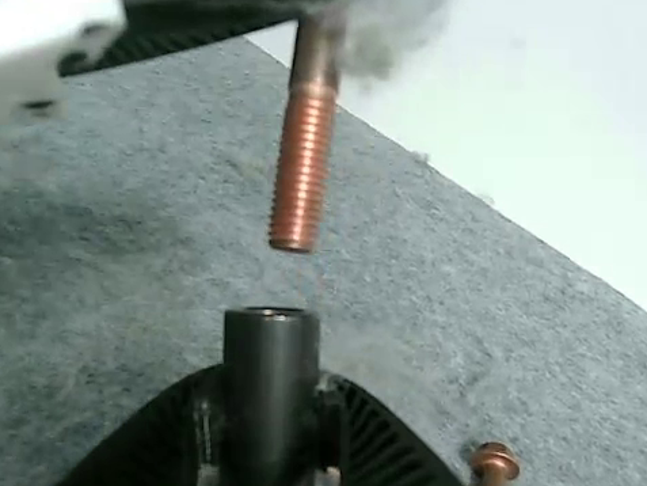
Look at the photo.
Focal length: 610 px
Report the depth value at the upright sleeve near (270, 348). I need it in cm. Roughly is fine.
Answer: Maybe 11cm.
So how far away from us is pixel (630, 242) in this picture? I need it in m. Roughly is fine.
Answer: 0.43m, roughly.
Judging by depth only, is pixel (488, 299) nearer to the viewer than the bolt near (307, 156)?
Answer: No
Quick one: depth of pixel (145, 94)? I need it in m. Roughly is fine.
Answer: The depth is 0.43m.
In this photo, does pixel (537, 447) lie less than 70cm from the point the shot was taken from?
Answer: Yes
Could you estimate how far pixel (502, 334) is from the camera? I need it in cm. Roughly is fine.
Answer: I'd say 36cm.
